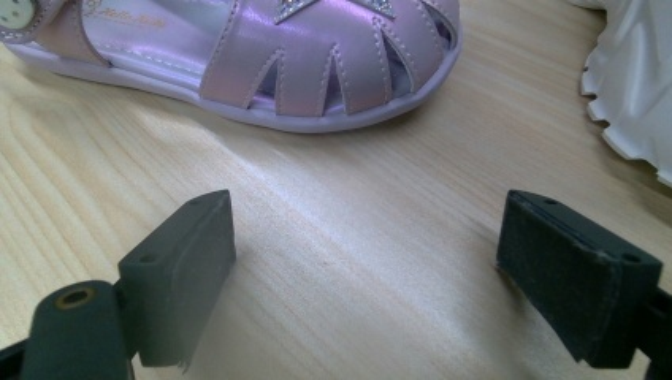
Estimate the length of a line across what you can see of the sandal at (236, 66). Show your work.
Physical size: about 15.2 cm
Edge pixels: (42, 66), (450, 66)
Size in the image = 450 - 42 = 408 px
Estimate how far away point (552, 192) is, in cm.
11.3
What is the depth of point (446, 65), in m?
0.114
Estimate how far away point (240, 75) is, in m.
0.108
